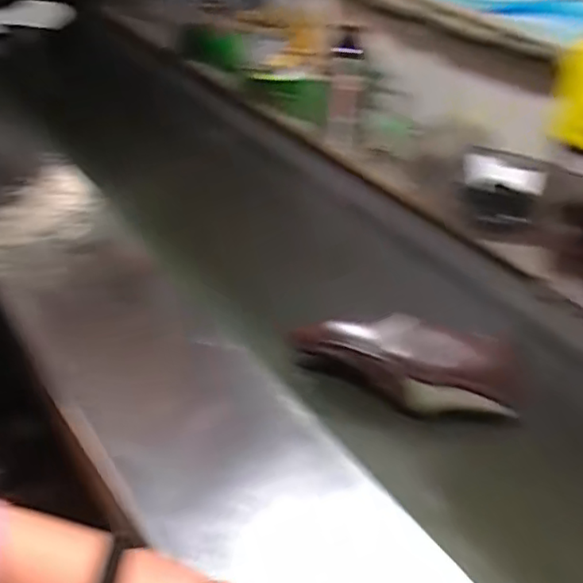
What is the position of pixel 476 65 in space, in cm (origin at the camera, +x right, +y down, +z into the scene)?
(38.7, -47.4, 128.5)

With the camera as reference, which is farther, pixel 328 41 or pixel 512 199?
pixel 328 41

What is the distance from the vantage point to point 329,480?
667 millimetres

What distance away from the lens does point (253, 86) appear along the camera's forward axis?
59.37 inches

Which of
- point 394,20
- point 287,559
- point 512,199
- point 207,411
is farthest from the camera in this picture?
point 394,20

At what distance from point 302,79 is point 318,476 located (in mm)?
1017

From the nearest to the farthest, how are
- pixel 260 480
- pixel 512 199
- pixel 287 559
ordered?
pixel 287 559 → pixel 260 480 → pixel 512 199

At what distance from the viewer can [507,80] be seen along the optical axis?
1240 mm

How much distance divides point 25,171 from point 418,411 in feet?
3.145

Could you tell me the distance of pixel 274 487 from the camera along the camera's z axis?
0.666 m

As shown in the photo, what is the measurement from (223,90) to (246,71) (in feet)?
0.587

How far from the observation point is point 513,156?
1.171 m

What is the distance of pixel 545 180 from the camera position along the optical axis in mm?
1152

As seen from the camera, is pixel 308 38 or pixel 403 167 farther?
pixel 308 38

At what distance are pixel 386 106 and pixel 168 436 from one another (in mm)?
995

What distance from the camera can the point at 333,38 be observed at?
52.29 inches

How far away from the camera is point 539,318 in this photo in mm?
950

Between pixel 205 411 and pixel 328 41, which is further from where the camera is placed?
pixel 328 41

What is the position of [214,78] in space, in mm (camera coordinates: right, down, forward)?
(-205, -563, 1618)

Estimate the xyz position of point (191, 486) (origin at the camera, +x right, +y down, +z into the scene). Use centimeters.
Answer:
(-11.1, 21.5, 67.6)

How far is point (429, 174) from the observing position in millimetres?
1208

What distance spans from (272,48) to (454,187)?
0.642 m

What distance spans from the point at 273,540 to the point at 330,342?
0.882 feet
